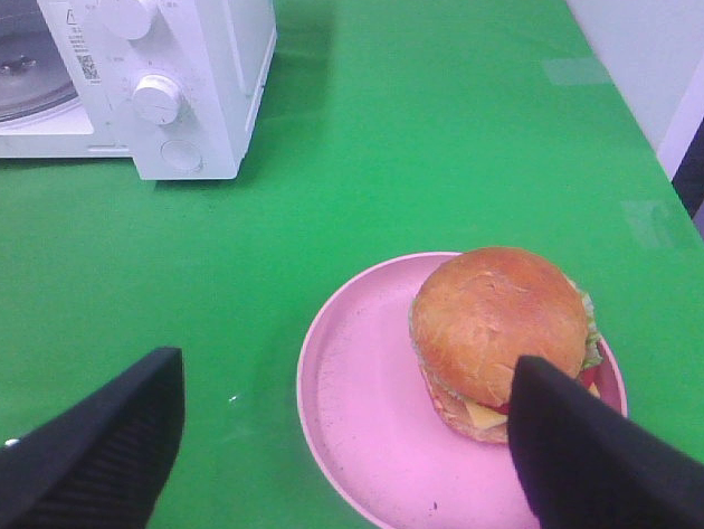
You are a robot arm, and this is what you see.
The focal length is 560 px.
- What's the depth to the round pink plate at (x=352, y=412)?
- 37.3 cm
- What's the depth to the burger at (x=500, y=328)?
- 30.5 cm
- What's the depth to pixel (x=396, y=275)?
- 42.7 cm
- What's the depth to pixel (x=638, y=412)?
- 37.3 cm
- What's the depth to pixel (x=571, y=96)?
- 61.9 cm
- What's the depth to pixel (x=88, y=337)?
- 43.2 cm
